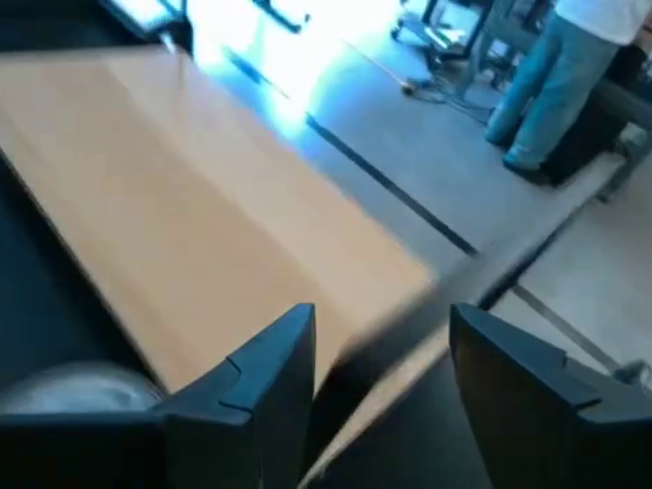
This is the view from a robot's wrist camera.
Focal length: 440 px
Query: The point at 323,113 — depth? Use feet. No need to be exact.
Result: That's 8 ft.
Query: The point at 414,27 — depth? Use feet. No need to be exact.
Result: That's 11 ft.
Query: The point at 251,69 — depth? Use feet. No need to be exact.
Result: That's 8 ft.
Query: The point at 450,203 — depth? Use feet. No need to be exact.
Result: That's 7 ft.
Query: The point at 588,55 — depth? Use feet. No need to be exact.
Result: That's 7 ft.
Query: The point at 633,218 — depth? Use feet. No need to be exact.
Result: That's 9 ft.
